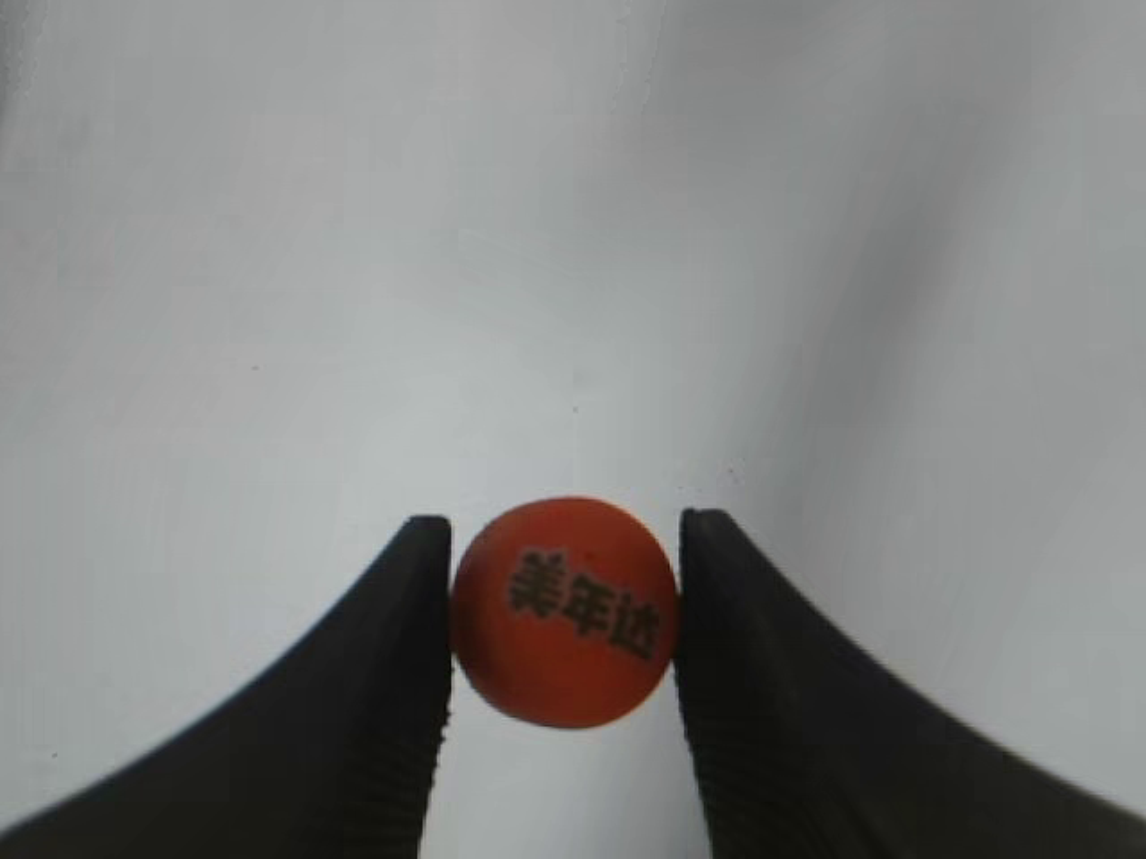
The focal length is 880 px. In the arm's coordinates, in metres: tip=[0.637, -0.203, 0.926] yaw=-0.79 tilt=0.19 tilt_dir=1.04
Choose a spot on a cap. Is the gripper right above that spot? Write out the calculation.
Cap: pixel (564, 611)
Spot straight below the gripper: (570, 586)
Offset right in the image: about -0.001 m
Offset up in the image: about 0.005 m, after correcting for the viewing angle (in raw pixels, the point is below the landing spot)
Image right, in the arm's axes = (cos(yaw), sin(yaw)) = (cos(-0.79), sin(-0.79)) = (0.704, -0.710)
Image up, in the arm's axes = (-sin(yaw), cos(yaw)) = (0.710, 0.704)
Move = offset right * image right + offset up * image up = -0.001 * (0.704, -0.710) + 0.005 * (0.710, 0.704) = (0.003, 0.004) m
New position = tip + move = (0.637, -0.203) + (0.003, 0.004) = (0.640, -0.199) m
Length of the move = sqrt(0.003^2 + 0.004^2) = 0.005 m
Lined up (within 0.02 m)? 0.005 < 0.02, so yes
